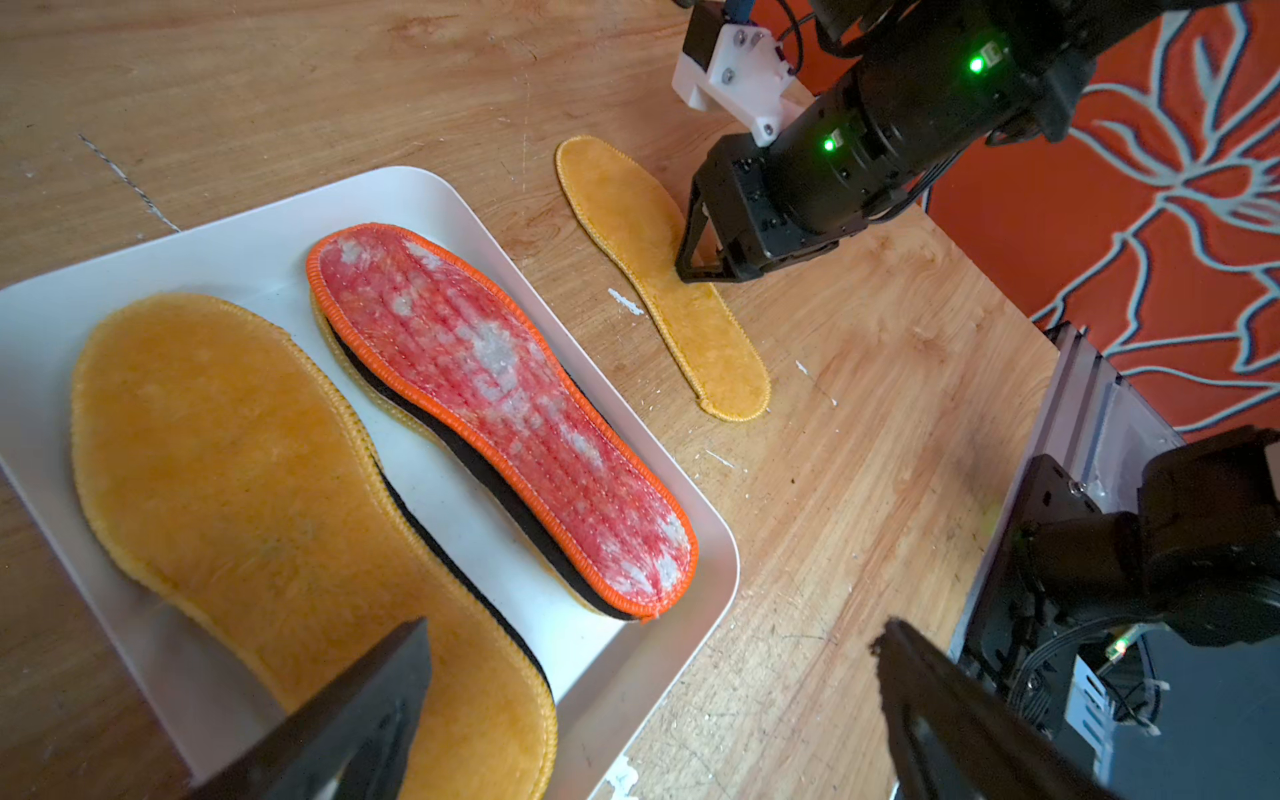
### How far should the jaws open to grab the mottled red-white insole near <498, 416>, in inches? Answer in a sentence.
Width-wise, the mottled red-white insole near <498, 416> comes in at 2.5in.

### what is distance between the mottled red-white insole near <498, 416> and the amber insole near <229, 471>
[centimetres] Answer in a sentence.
The real-world distance between the mottled red-white insole near <498, 416> and the amber insole near <229, 471> is approximately 9.7cm.

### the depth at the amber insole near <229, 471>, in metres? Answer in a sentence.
The z-distance from the camera to the amber insole near <229, 471> is 0.164m.

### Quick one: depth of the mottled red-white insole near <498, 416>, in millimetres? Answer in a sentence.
From the viewpoint of this photo, the mottled red-white insole near <498, 416> is 212mm away.

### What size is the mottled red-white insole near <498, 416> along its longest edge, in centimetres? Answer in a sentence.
The real-world length of the mottled red-white insole near <498, 416> comes to approximately 23.7cm.

